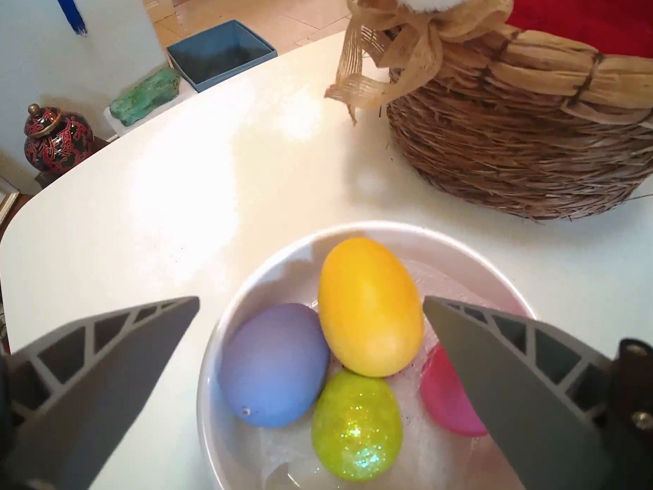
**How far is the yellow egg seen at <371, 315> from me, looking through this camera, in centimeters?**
about 12.3cm

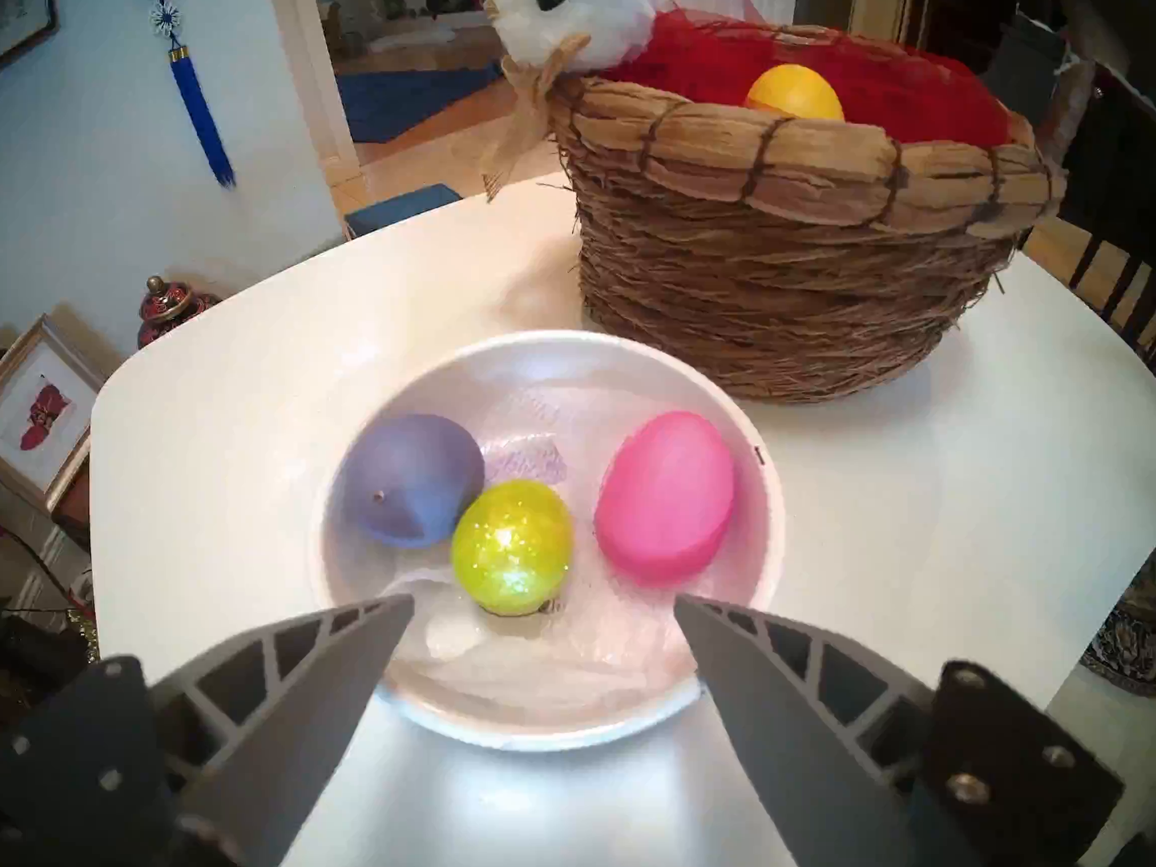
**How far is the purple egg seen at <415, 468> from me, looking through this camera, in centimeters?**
about 14.1cm

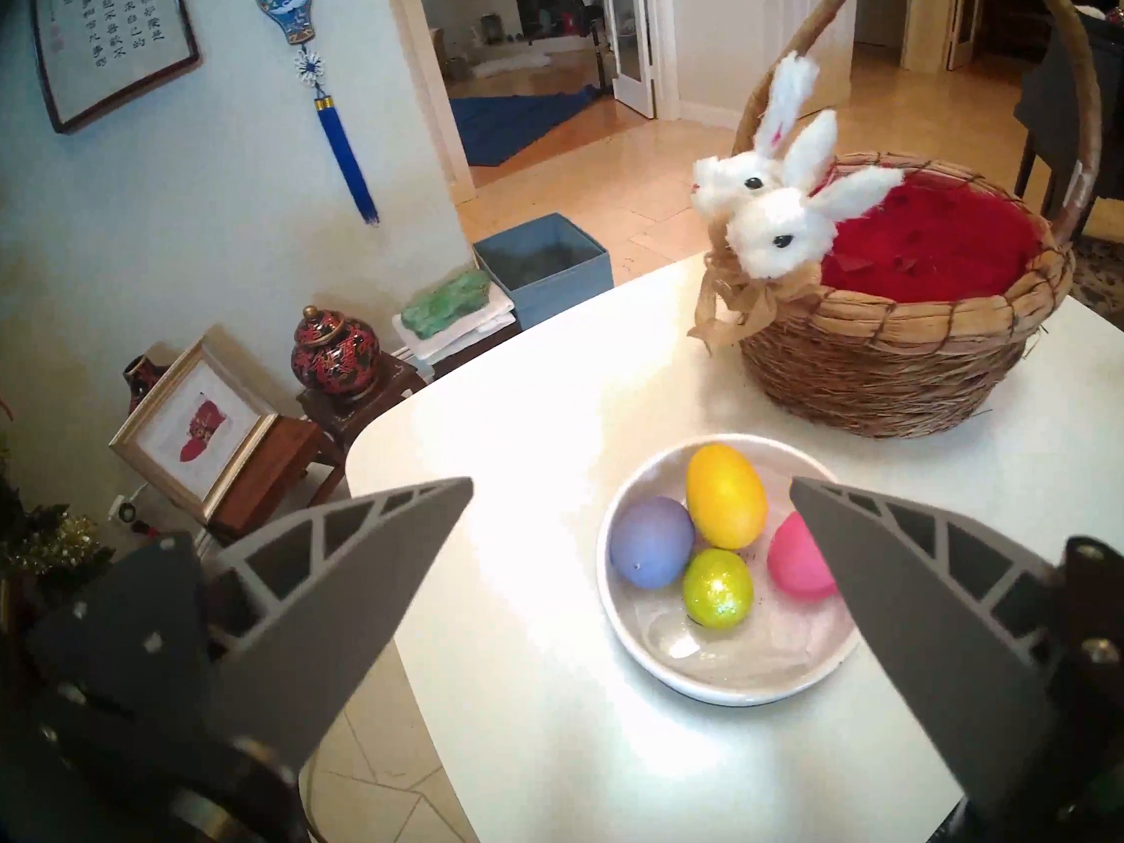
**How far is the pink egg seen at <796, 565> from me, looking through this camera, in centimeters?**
about 22.5cm

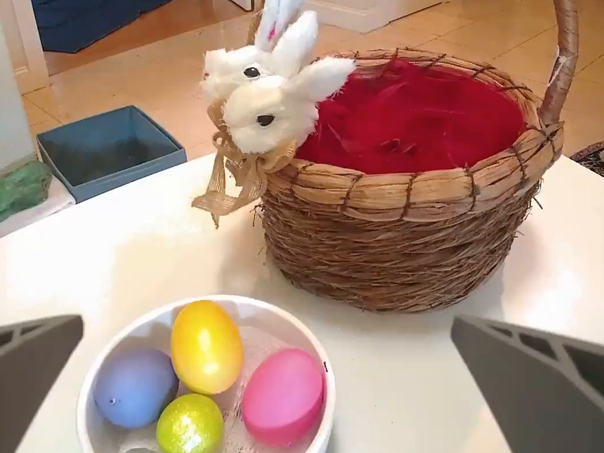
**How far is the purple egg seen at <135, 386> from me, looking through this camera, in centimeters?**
about 29.1cm

